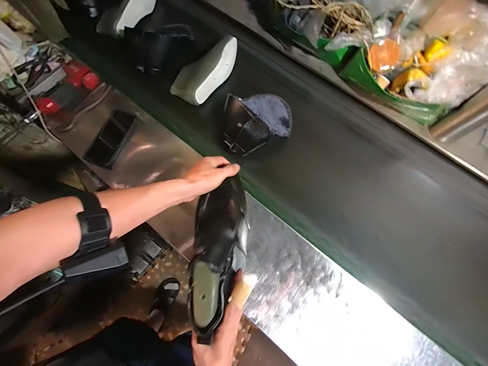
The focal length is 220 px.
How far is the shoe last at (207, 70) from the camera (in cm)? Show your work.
Edges: (236, 38), (178, 97)
Physical size ≈ 26.2 cm
Size in pixels = √((236 − 178)² + (97 − 38)²) = 83 px
Distance from the camera = focal length × physical size / size in pixels = 220 × 26.2 / 83 = 69.4 cm
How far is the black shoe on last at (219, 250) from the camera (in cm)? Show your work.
Edges: (230, 177), (208, 344)
Physical size ≈ 31.8 cm
Size in pixels = √((230 − 208)² + (344 − 177)²) = 168 px
Distance from the camera = focal length × physical size / size in pixels = 220 × 31.8 / 168 = 41.6 cm
